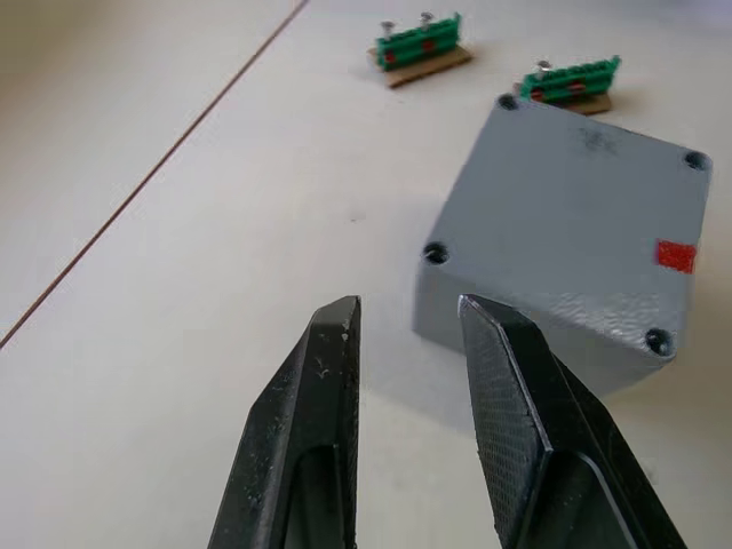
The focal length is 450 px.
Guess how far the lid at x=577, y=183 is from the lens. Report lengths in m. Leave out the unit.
0.143
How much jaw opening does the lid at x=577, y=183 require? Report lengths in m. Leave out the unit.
0.072
